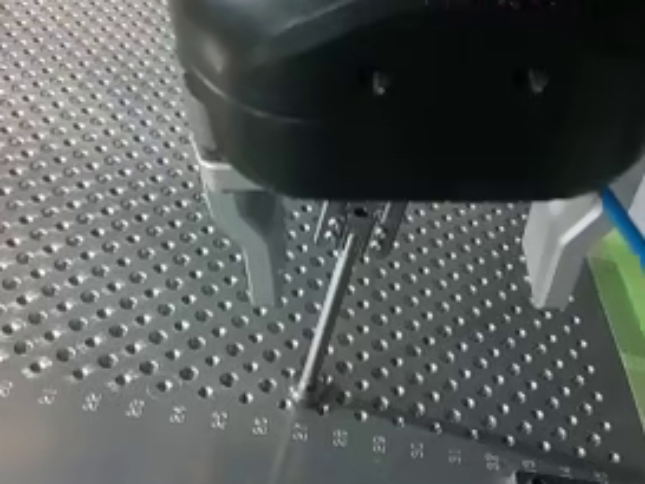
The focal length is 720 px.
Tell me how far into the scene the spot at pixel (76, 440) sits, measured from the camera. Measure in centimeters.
The camera is 33 centimeters from the spot at pixel (76, 440).
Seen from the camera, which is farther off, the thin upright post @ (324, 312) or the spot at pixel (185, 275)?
The spot at pixel (185, 275), I'd say.
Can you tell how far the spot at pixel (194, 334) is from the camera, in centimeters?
I'd say 39 centimeters.
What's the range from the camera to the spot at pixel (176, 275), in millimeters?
Its depth is about 414 millimeters.
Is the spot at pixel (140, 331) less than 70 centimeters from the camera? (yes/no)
yes
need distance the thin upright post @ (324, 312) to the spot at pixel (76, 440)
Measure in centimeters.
12 centimeters or so.
